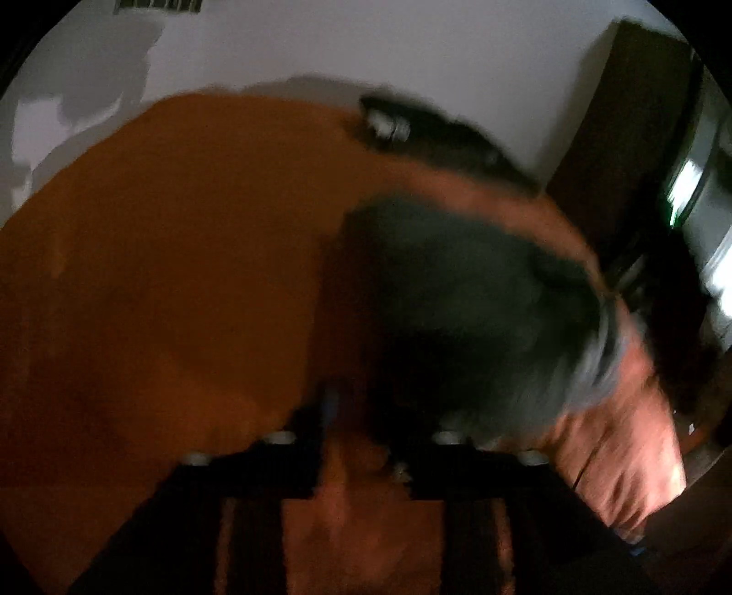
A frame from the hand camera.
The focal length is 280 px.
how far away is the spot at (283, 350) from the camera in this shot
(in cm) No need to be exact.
~21 cm
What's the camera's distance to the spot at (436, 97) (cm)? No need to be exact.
~88 cm
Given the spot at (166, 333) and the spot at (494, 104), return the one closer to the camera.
the spot at (166, 333)
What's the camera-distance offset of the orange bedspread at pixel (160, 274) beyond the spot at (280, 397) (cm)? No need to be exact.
~3 cm
